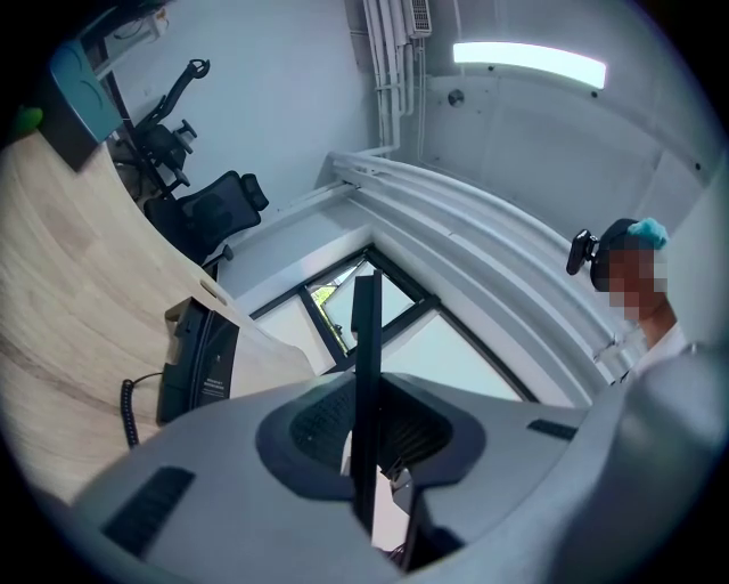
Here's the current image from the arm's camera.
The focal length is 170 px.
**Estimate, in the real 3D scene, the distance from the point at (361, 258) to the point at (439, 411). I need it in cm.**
173.4

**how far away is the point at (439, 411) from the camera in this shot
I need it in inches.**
2.4

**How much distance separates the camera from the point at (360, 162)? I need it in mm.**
1456

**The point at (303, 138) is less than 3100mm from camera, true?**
yes

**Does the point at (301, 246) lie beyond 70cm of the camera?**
yes

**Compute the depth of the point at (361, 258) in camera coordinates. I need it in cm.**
175.3

